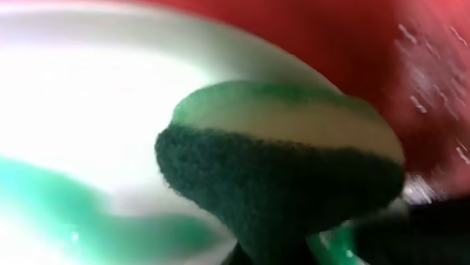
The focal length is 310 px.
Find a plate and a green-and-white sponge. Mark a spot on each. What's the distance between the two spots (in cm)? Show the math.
Plate: pixel (68, 86), depth ≈ 8.2 cm
Green-and-white sponge: pixel (275, 171), depth ≈ 7.5 cm
Gap across the image ≈ 6.0 cm
Depth gap = 8.2 - 7.5 = 0.7 cm
Straight-line distance = sqrt(gap across the image^2 + depth gap^2) = sqrt(6.0^2 + 0.7^2) = 6.0 cm
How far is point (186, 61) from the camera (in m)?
0.087
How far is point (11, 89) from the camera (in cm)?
7.8
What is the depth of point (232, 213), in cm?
8.0
